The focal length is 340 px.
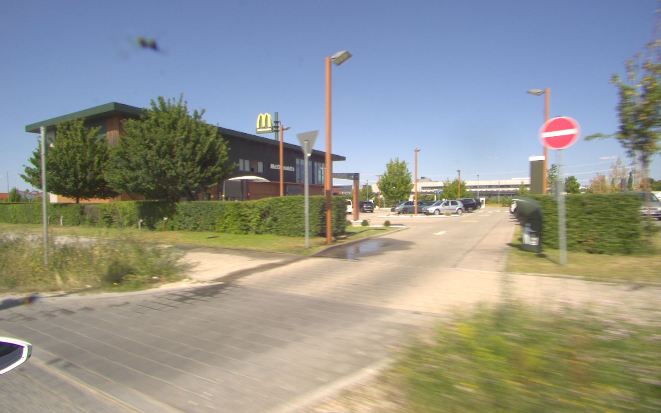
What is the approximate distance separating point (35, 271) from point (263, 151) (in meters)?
40.2

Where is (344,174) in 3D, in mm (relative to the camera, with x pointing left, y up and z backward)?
(-914, 2419, -22029)

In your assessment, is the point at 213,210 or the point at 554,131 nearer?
the point at 554,131

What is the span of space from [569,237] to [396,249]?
4.47m

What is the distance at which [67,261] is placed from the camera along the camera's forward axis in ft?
22.8

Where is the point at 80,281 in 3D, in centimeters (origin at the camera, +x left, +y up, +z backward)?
(487, -128, -657)

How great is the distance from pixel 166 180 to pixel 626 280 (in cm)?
1610

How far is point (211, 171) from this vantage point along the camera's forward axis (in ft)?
55.4

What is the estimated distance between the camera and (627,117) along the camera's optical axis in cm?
829

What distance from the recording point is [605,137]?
830 centimetres

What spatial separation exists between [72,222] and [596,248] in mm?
26728

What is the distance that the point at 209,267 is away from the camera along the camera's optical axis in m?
7.71

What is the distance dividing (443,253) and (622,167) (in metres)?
82.7

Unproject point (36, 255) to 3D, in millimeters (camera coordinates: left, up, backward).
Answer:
(6280, -874, -7205)

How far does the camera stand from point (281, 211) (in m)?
13.2

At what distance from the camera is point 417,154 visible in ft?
98.8

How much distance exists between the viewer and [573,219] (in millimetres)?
8745

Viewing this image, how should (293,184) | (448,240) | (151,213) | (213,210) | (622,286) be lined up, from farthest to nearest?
1. (293,184)
2. (151,213)
3. (213,210)
4. (448,240)
5. (622,286)

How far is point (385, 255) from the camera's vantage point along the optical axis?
871 cm

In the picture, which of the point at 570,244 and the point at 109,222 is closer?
the point at 570,244

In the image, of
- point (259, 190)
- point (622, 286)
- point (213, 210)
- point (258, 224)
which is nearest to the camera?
point (622, 286)

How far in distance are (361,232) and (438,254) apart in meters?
6.47

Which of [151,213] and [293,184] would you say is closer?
[151,213]
